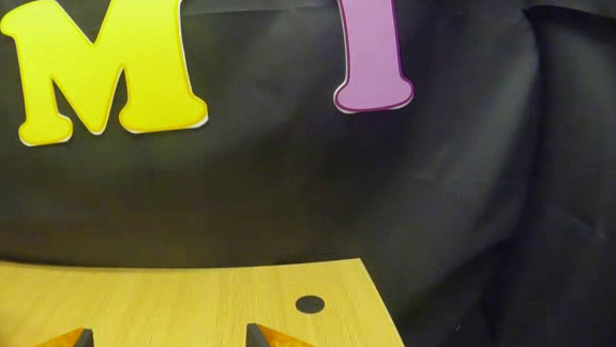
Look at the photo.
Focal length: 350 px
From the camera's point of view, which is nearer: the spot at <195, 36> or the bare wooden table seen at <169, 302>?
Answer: The spot at <195, 36>
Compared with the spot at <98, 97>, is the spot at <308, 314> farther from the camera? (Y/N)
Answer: Y
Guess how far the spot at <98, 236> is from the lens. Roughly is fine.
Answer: 57 cm
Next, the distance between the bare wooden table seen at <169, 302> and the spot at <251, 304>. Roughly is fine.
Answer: 15 cm
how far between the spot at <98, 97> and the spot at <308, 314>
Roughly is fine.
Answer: 56 cm
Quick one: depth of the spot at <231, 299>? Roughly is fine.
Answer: 60 cm
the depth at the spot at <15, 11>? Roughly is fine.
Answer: 38 cm
